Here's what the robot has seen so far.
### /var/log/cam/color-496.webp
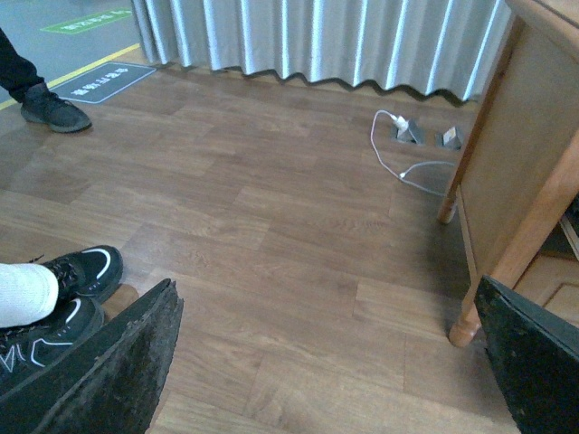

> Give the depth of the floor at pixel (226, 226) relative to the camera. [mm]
918
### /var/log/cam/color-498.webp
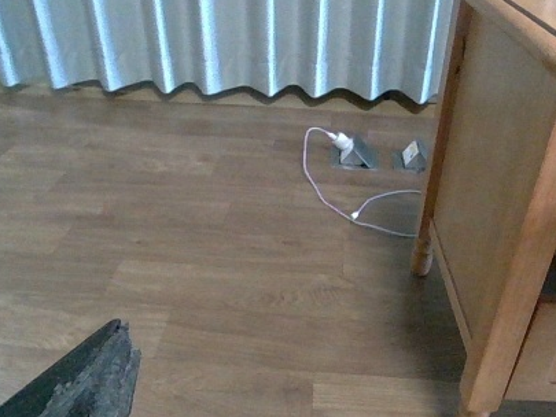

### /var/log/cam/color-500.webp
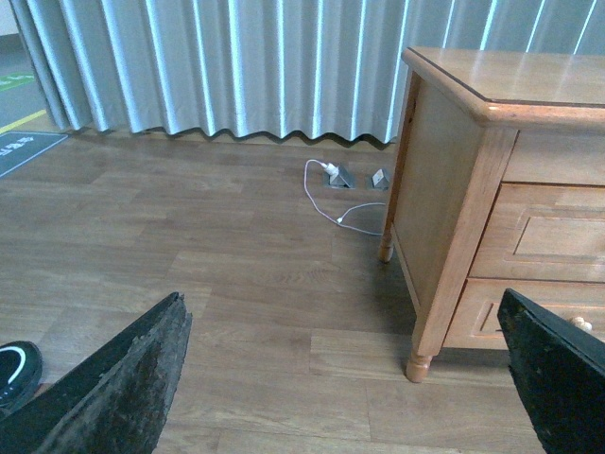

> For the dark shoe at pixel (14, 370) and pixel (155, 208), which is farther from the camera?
pixel (155, 208)
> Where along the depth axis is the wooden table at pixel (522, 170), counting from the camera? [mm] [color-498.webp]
484
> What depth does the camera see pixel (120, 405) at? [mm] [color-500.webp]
68
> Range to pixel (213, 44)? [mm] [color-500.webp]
1482
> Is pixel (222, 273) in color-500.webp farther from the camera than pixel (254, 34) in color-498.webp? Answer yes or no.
No
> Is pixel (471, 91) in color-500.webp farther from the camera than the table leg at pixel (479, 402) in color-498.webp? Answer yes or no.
No
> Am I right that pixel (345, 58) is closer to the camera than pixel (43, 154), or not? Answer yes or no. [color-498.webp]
No
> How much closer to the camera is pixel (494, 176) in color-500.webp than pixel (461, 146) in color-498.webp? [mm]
278
